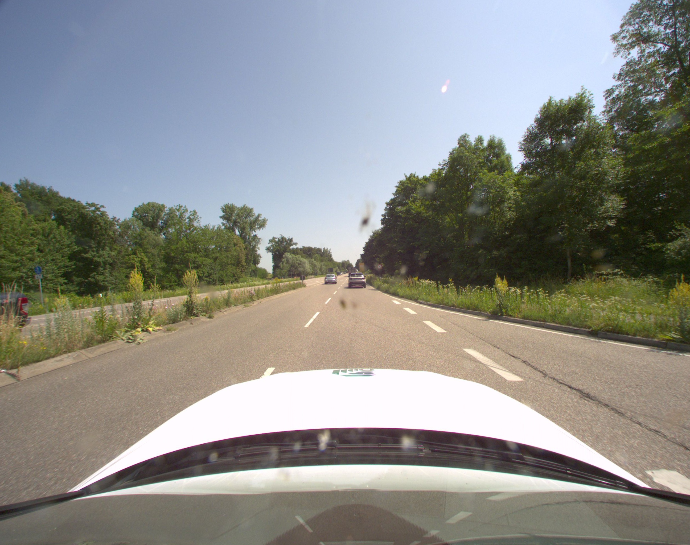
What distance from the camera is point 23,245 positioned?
36.6 m

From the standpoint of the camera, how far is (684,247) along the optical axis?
10430mm

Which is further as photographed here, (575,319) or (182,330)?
(182,330)

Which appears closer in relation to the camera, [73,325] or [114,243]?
[73,325]

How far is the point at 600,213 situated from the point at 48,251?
2685 inches

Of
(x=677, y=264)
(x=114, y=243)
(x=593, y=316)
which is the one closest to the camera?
(x=593, y=316)

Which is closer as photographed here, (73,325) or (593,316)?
(73,325)

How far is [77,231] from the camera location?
197 feet

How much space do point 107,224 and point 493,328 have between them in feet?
243

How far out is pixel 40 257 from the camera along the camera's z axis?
137 feet

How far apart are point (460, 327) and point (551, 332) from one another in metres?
2.12

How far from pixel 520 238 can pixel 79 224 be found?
250 feet

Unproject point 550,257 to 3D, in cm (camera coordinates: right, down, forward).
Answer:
(1213, -78, 1557)

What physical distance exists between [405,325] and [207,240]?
51776mm

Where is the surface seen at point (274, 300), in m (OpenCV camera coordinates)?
(-4.40, 1.70, 15.07)

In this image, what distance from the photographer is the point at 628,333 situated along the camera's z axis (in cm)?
572

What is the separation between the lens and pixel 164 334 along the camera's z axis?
6687mm

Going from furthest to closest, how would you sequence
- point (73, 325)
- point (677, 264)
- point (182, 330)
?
point (677, 264) → point (182, 330) → point (73, 325)

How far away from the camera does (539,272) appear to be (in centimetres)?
1547

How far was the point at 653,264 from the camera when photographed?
1392cm

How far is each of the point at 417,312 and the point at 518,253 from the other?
11163mm

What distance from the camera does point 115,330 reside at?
5549mm

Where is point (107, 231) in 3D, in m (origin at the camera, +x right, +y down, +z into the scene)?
(-50.30, -8.18, 53.66)
